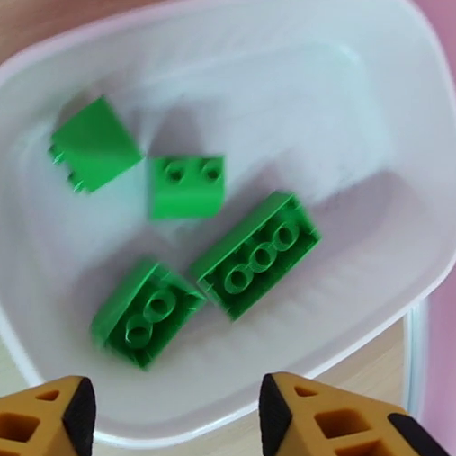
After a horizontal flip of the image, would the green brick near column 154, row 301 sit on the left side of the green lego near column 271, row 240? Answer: No.
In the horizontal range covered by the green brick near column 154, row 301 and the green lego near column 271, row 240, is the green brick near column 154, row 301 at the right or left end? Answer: Left.
